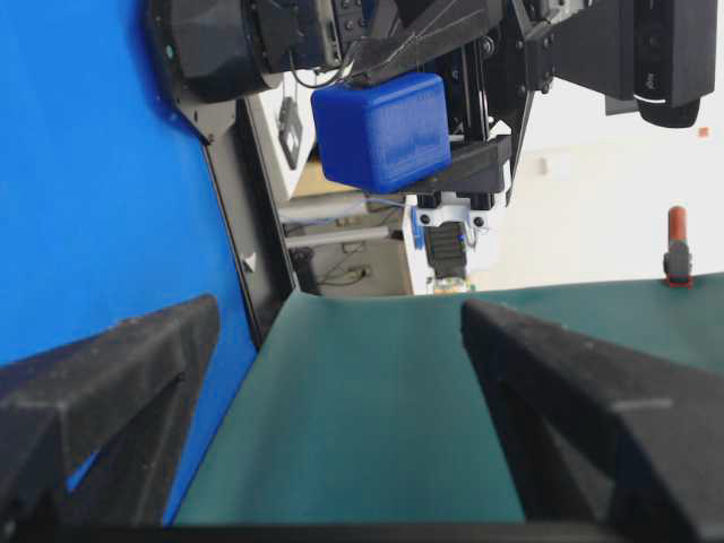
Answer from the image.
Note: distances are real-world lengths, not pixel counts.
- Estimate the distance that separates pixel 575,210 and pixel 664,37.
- I get 3.374 meters.
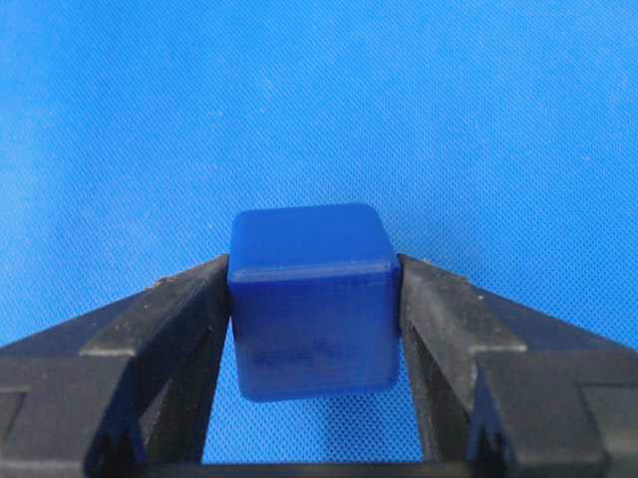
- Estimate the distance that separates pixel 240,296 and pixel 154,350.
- I get 0.041 meters.
